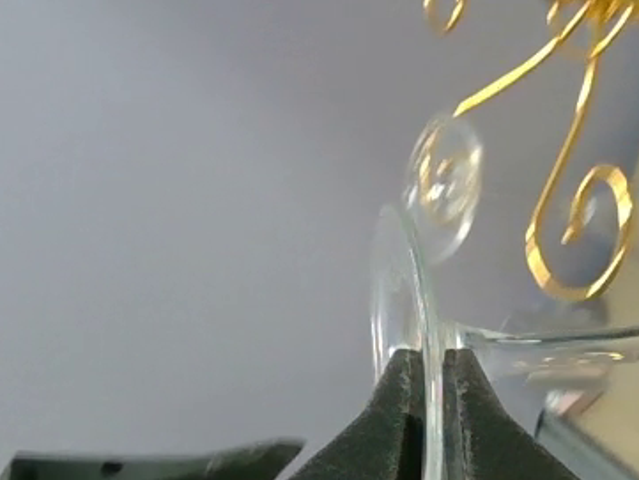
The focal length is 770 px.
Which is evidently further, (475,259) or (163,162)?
(475,259)

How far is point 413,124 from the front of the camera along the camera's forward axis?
70.4 centimetres

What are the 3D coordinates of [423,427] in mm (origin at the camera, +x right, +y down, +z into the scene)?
(14, 26, 103)

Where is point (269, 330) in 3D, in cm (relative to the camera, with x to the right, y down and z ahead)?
(-4.3, 8.3, 71.7)

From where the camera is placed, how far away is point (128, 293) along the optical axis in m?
0.680

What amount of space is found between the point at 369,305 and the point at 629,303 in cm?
25.3

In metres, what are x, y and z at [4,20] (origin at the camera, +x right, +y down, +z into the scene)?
(-0.228, -0.160, 0.617)

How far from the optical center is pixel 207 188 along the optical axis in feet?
2.217

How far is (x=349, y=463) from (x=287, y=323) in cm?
63.3

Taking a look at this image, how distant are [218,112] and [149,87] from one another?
0.184ft

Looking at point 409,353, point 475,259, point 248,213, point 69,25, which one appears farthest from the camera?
point 475,259

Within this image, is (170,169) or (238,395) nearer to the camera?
(170,169)

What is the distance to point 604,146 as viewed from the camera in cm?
74.5

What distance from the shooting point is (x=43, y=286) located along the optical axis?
2.179ft

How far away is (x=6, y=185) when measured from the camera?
0.642 m

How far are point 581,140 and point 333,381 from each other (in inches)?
13.34

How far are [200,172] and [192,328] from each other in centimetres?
13.7

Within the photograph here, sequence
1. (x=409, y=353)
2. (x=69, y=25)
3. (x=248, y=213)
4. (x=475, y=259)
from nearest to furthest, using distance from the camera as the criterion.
(x=409, y=353) < (x=69, y=25) < (x=248, y=213) < (x=475, y=259)

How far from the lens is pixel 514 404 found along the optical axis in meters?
0.809

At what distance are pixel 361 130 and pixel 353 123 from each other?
0.010 m

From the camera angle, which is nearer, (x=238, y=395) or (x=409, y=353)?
(x=409, y=353)

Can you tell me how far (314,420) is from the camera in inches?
29.35

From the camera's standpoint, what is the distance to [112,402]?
0.697 metres
